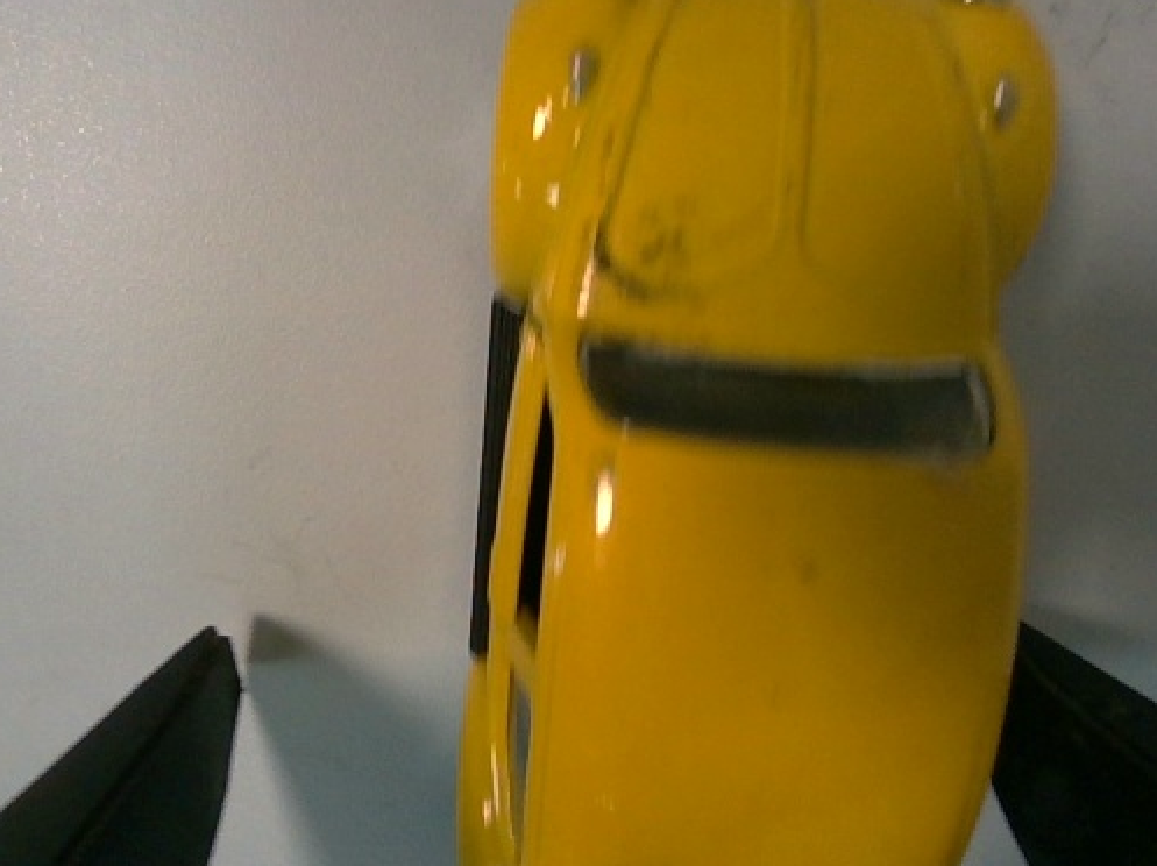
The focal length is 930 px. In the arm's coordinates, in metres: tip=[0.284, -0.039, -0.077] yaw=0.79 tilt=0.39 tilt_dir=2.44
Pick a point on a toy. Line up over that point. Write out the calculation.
Toy: at (778, 562)
Spot straight below the gripper: (550, 638)
Error right in the picture ≈ 0.015 m
Error up in the picture ≈ 0.018 m
Picture right, in the arm's axes = (cos(yaw), sin(yaw)) = (cos(0.79), sin(0.79)) = (0.704, 0.710)
Picture up, in the arm's axes = (-sin(yaw), cos(yaw)) = (-0.710, 0.704)
Move = error right × picture right + error up × picture up = 0.015 × (0.704, 0.710) + 0.018 × (-0.710, 0.704) = (-0.002, 0.023) m
New position = tip + move = (0.284, -0.039) + (-0.002, 0.023) = (0.282, -0.016) m
Length of the move = √((-0.002)² + 0.023²) = 0.023 m
Already lined up (within 0.02 m)? 0.023 ≥ 0.02, so no
